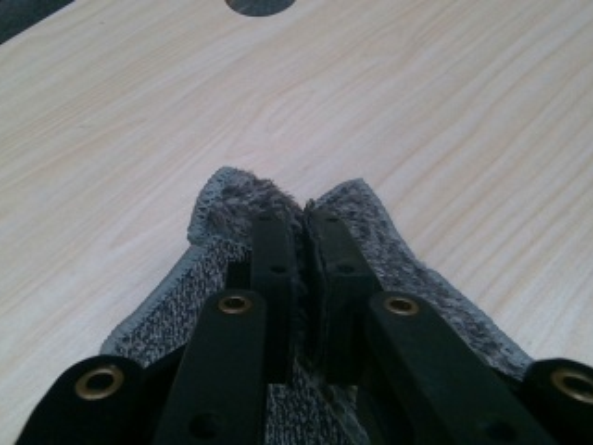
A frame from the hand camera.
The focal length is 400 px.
> I need to know if the spot at (236, 76) is closer than 50 cm to the camera.
yes
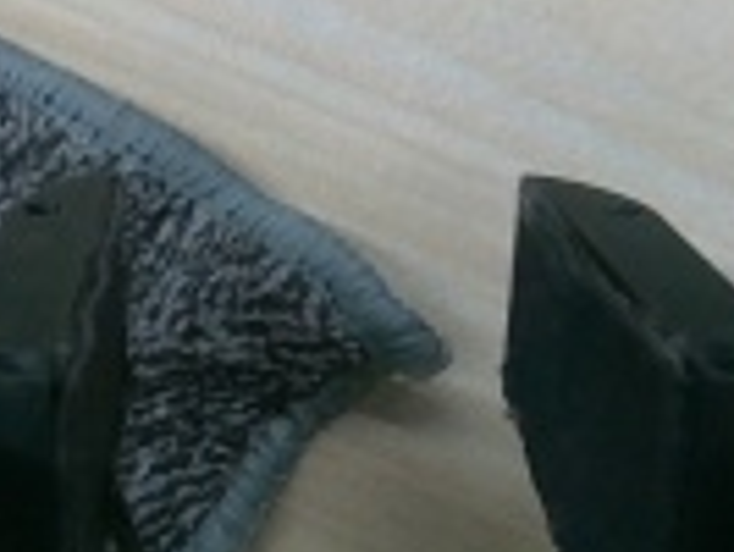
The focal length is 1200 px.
> I need to know if the spot at (240, 466) is closer than 5 cm to the camera.
no
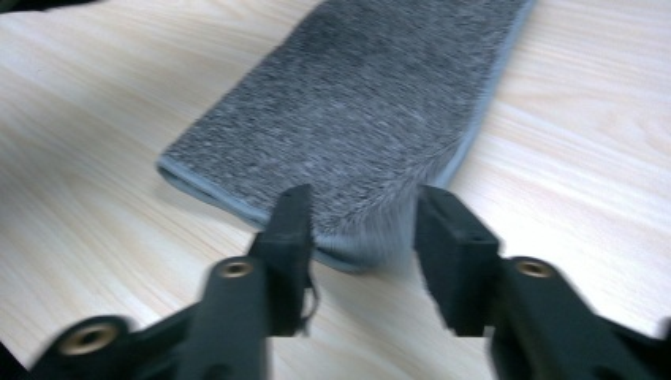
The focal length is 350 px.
> I need to know if the spot at (486, 114) is closer than 10 cm to the camera.
no
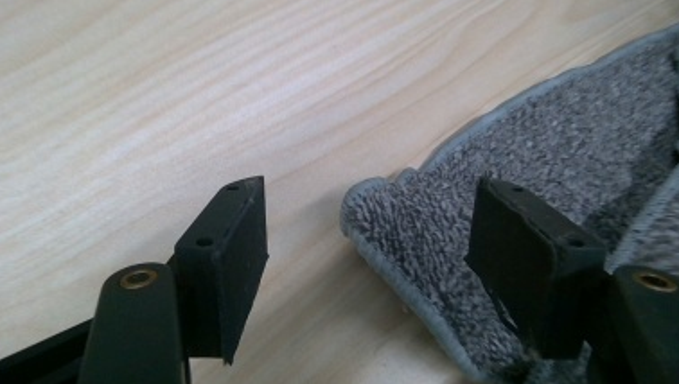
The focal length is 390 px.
> I need to know if the spot at (525, 115) is closer than 35 cm to the camera.
yes
